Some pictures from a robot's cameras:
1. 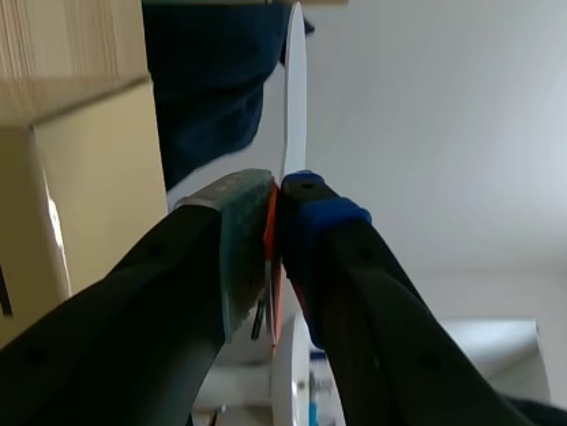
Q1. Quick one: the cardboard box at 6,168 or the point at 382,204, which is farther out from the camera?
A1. point at 382,204

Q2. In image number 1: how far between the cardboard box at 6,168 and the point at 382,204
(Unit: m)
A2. 1.94

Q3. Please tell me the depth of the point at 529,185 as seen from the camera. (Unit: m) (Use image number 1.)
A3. 1.85

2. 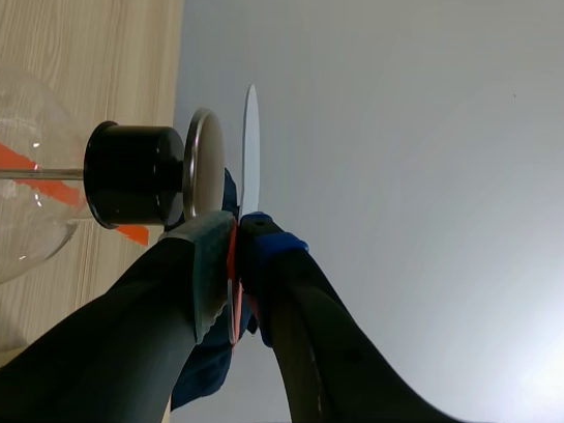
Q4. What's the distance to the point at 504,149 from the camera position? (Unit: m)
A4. 1.10

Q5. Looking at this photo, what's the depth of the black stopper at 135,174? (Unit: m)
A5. 0.13

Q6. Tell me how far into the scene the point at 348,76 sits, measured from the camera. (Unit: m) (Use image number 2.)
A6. 1.01

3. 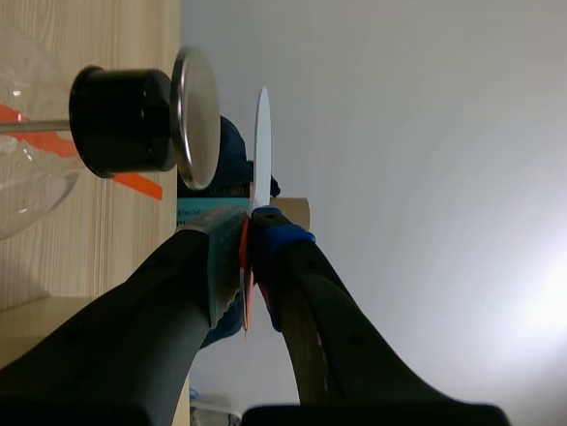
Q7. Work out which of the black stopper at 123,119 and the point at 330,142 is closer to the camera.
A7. black stopper at 123,119

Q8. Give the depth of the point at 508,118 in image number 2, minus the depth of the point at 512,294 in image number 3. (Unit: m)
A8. -0.45

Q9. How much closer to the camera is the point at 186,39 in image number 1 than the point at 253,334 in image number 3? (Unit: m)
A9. 1.14

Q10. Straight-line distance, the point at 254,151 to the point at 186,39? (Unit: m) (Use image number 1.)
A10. 1.17

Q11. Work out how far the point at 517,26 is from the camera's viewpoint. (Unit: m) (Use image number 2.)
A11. 0.96

